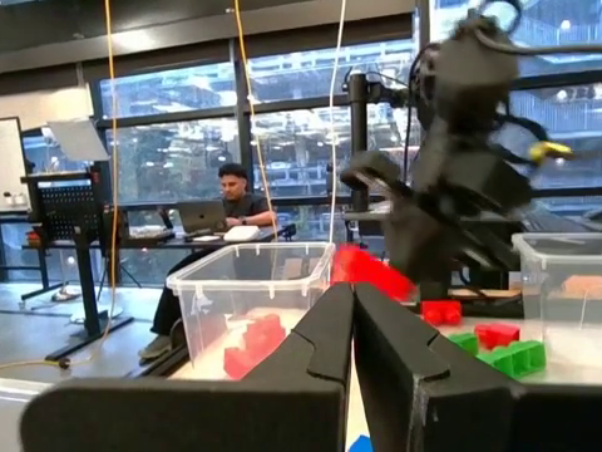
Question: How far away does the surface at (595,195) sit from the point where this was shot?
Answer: 116.7 in.

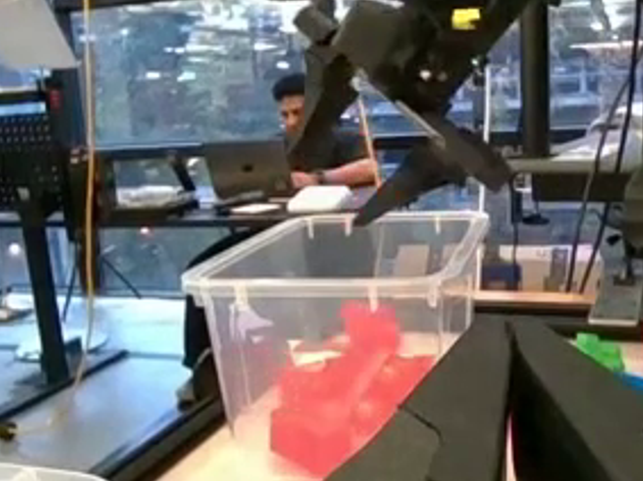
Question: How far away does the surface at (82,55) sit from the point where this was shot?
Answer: 144.3 in.

